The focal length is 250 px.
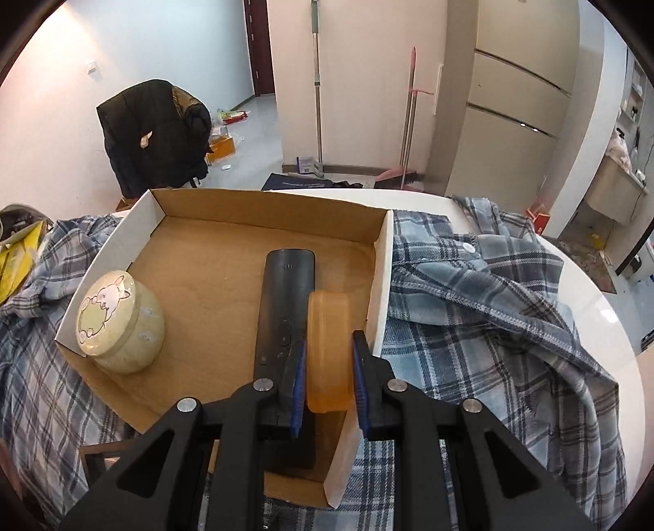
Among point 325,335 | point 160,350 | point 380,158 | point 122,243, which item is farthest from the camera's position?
point 380,158

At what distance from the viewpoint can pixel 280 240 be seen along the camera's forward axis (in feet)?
0.680

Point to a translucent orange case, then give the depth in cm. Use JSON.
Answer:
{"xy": [328, 347], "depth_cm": 10.9}

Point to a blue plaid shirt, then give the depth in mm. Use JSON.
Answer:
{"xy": [482, 311], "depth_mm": 136}

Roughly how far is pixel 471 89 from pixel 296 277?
1.047 m

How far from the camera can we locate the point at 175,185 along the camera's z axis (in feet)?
3.955

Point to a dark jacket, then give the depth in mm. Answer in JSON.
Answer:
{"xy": [155, 135], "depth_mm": 914}

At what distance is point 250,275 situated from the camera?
0.625ft

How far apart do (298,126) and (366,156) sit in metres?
0.467

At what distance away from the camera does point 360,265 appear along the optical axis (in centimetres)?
19.0

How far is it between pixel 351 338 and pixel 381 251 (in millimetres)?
72

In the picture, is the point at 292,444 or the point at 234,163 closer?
the point at 292,444

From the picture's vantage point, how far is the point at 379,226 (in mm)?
181

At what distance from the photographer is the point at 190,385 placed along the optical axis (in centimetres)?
14.0

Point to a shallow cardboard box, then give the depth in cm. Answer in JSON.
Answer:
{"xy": [262, 213], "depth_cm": 20.3}

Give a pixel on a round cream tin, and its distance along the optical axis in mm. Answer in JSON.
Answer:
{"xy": [121, 323], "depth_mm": 117}

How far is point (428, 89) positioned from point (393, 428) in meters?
1.533

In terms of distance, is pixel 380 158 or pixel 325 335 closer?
pixel 325 335

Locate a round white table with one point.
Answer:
[604,311]

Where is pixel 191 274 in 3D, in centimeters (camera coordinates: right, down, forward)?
(-11.4, 0.1, 19.1)

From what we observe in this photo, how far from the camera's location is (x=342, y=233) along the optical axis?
198mm

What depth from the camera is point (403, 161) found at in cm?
124.5

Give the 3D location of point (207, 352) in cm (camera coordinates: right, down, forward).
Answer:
(-8.2, 5.6, 15.5)
